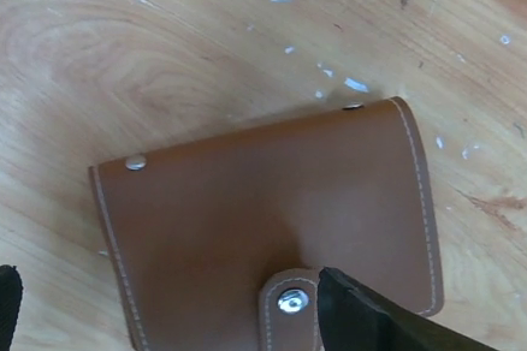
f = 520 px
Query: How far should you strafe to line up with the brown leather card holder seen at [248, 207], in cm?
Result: Right by 2.5 cm
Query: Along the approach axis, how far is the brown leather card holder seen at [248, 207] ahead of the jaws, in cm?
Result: 2.6 cm
